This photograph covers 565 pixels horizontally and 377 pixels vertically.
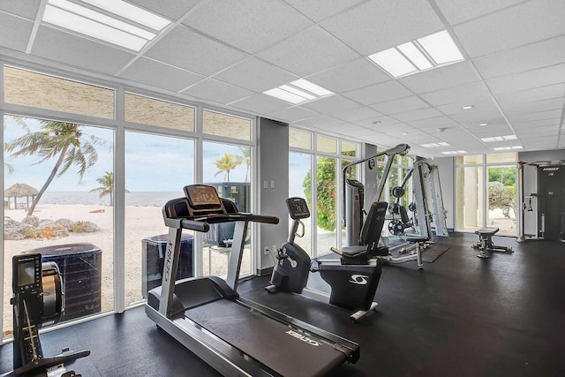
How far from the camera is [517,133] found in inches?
243

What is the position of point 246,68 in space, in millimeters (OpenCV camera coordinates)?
(-360, -1210, 2965)

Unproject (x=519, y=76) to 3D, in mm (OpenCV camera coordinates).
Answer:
(2515, -1189, 3121)

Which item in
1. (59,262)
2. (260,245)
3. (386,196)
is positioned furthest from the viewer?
(386,196)

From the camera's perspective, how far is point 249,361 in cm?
217

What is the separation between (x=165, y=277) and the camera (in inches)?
114

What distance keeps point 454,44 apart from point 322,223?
452 centimetres

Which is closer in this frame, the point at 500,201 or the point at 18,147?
the point at 18,147

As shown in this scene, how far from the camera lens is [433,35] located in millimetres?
2346

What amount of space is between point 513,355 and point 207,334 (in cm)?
263

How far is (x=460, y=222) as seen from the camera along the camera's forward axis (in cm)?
1032

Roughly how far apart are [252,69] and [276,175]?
2463 mm

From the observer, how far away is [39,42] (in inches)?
97.0

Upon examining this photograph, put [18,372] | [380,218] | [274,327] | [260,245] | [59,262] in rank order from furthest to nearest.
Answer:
1. [260,245]
2. [380,218]
3. [59,262]
4. [274,327]
5. [18,372]

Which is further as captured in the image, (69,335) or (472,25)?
(69,335)

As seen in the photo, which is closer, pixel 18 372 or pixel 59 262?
pixel 18 372

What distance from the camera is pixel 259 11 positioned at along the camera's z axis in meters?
2.02

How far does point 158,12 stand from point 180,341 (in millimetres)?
2658

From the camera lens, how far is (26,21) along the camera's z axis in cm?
214

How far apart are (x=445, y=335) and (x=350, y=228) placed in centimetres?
292

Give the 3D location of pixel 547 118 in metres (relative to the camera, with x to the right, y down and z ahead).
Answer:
(4.46, -1.17, 4.95)

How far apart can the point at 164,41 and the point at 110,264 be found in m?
2.58

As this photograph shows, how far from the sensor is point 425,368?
233 centimetres
